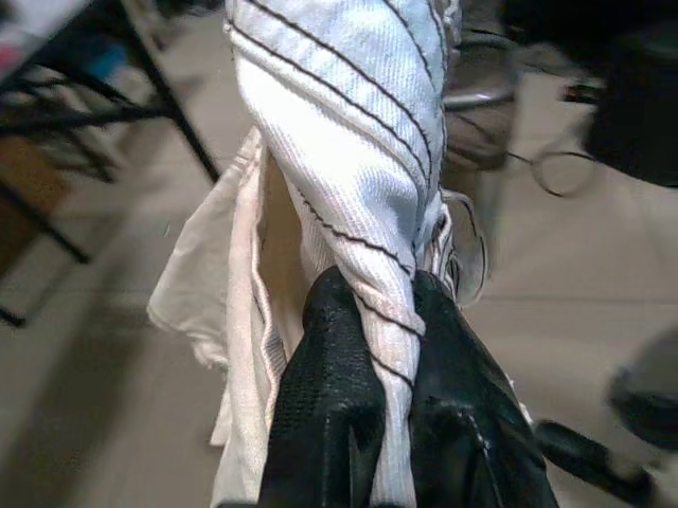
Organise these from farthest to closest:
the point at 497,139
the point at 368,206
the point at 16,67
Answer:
1. the point at 497,139
2. the point at 16,67
3. the point at 368,206

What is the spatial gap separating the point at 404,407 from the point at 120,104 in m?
0.952

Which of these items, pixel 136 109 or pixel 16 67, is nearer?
pixel 16 67

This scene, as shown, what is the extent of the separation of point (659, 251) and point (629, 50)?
1.468 feet

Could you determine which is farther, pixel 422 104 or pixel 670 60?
pixel 670 60

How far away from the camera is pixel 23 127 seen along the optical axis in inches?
32.34

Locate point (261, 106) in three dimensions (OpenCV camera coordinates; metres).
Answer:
(-0.012, -0.023, 0.065)

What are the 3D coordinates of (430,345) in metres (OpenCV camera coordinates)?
(0.013, 0.013, 0.062)

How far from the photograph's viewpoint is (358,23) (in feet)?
0.201

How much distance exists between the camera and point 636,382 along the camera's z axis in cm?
46.8

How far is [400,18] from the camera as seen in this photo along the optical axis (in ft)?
0.209

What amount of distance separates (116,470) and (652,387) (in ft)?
3.155

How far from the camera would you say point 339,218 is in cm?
6.2

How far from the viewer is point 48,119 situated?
0.848m

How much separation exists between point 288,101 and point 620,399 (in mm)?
571

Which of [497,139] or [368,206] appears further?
[497,139]

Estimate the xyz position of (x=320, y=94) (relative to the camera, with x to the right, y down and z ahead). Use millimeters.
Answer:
(-3, -25, 63)

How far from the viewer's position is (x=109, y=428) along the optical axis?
0.937 metres

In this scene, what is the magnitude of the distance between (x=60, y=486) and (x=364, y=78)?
1.127 meters

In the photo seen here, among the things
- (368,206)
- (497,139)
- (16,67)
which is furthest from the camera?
(497,139)

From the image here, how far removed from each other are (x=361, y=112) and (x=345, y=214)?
1.6 cm

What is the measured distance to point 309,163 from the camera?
63 mm

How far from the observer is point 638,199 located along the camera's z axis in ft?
3.421
